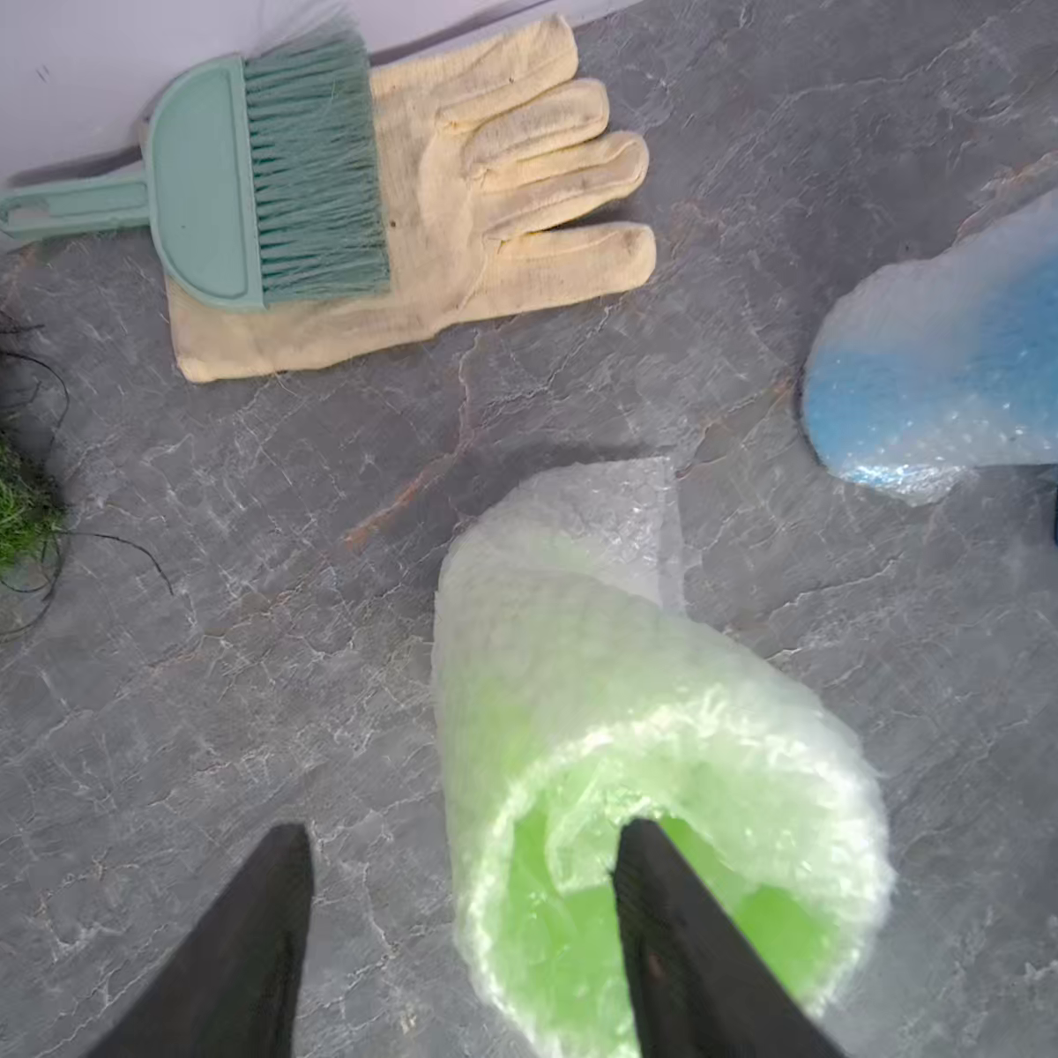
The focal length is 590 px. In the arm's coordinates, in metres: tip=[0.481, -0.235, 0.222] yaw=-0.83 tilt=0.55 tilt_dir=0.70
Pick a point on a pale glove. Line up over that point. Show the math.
Pale glove: at (478, 210)
Going straight down, the gripper lands at: (441, 666)
Error right in the image ≈ 0.019 m
Error up in the image ≈ 0.212 m
Image right, in the arm's axes = (cos(yaw), sin(yaw)) = (cos(-0.83), sin(-0.83)) = (0.675, -0.738)
Image up, in the arm's axes = (-sin(yaw), cos(yaw)) = (0.738, 0.675)
Move = error right * image right + error up * image up = 0.019 * (0.675, -0.738) + 0.212 * (0.738, 0.675) = (0.169, 0.129) m
New position = tip + move = (0.481, -0.235) + (0.169, 0.129) = (0.650, -0.106) m
Length of the move = sqrt(0.169^2 + 0.129^2) = 0.213 m
Lined up before moving (within 0.02 m)? 0.213 >= 0.02, so no
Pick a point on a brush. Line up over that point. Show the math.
Brush: at (257, 175)
Going straight down, the gripper lands at: (441, 666)
Error right in the image ≈ -0.090 m
Error up in the image ≈ 0.229 m
Image right, in the arm's axes = (cos(yaw), sin(yaw)) = (cos(-0.83), sin(-0.83)) = (0.675, -0.738)
Image up, in the arm's axes = (-sin(yaw), cos(yaw)) = (0.738, 0.675)
Move = error right * image right + error up * image up = -0.090 * (0.675, -0.738) + 0.229 * (0.738, 0.675) = (0.108, 0.221) m
New position = tip + move = (0.481, -0.235) + (0.108, 0.221) = (0.589, -0.014) m
Length of the move = sqrt(0.108^2 + 0.221^2) = 0.246 m
Lined up before moving (within 0.02 m)? 0.246 >= 0.02, so no
